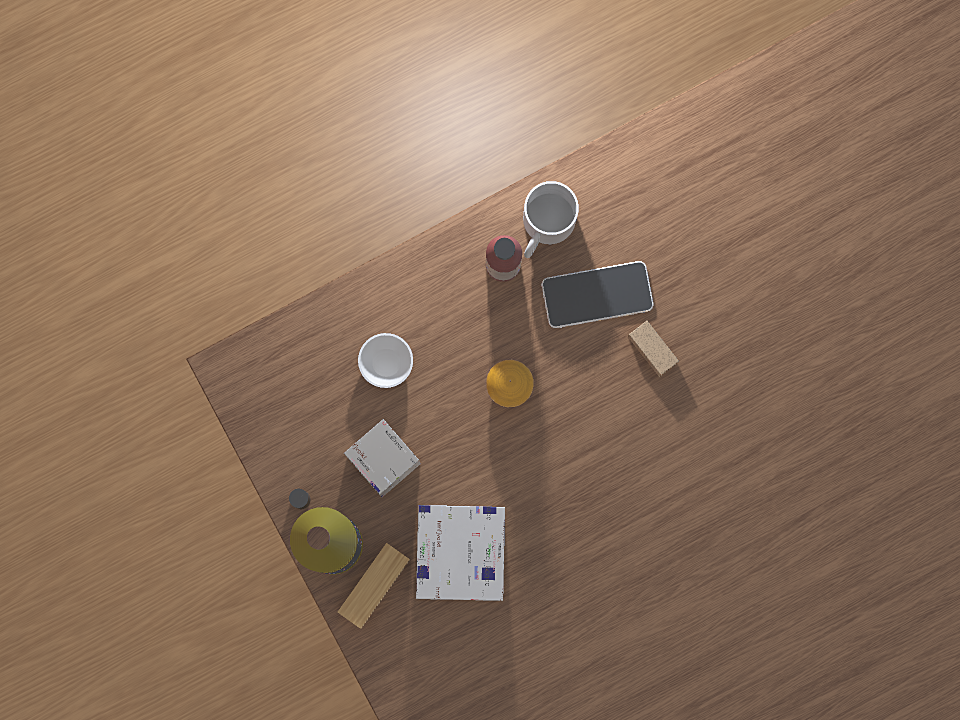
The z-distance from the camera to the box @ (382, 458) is 3.15 m.
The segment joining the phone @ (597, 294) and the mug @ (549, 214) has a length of 0.14 m.
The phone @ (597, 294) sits 3.26 m from the camera.
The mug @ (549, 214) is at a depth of 3.28 m.
